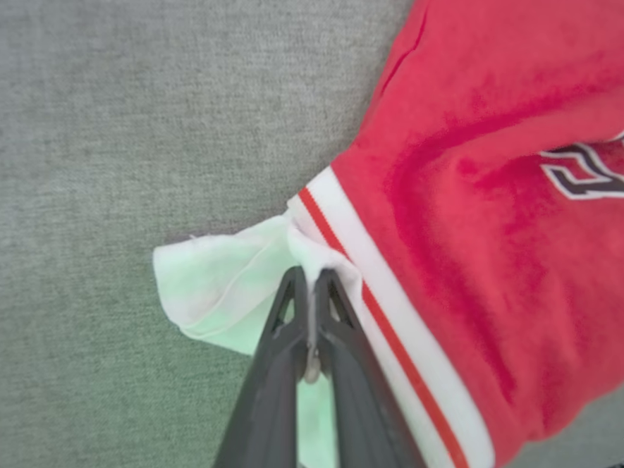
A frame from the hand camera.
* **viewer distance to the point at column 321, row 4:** 11 centimetres
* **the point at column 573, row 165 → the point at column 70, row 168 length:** 17 centimetres
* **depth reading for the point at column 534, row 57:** 12 centimetres
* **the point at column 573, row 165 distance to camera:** 12 centimetres
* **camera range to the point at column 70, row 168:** 10 centimetres
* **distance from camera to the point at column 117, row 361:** 11 centimetres
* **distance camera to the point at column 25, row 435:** 11 centimetres
